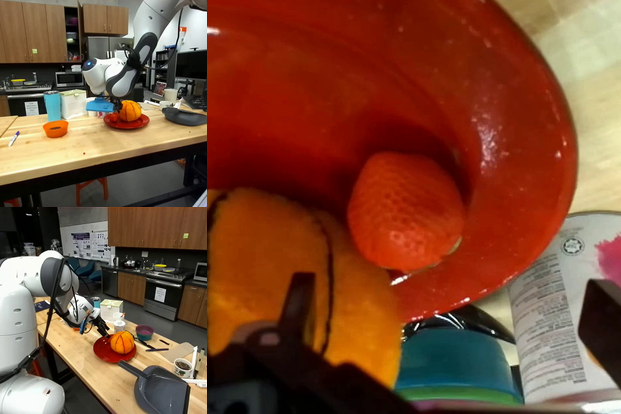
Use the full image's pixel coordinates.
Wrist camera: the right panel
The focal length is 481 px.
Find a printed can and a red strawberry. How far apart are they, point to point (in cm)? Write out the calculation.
Printed can: at (564, 314), depth ≈ 20.2 cm
Red strawberry: at (406, 212), depth ≈ 16.0 cm
Gap in the image plane ≈ 8.1 cm
Depth gap = 20.2 - 16.0 = 4.2 cm
Distance = sqrt(gap in the image plane^2 + depth gap^2) = sqrt(8.1^2 + 4.2^2) = 9.1 cm
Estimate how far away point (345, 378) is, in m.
0.091
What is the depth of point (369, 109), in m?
0.161
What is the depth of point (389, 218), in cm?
16.1
